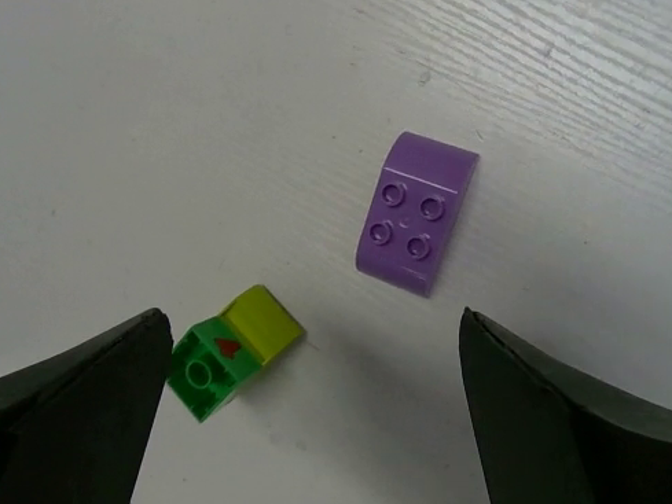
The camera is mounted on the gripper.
Suppose an object were set at the exact midpoint of the yellow-green lego @ (256, 316) and the purple brick @ (426, 173). Would it show up right of the yellow-green lego @ (256, 316) in the image?
yes
In a horizontally flipped copy of this photo, which side would the purple brick @ (426, 173) be on compared with the yellow-green lego @ (256, 316), left or right?
left
Would a gripper nudging the green brick @ (213, 364) straight to the image's closest side edge push it left or right?
left
Suppose you trimmed away the left half of the picture. Would most of the green brick @ (213, 364) remain?
no
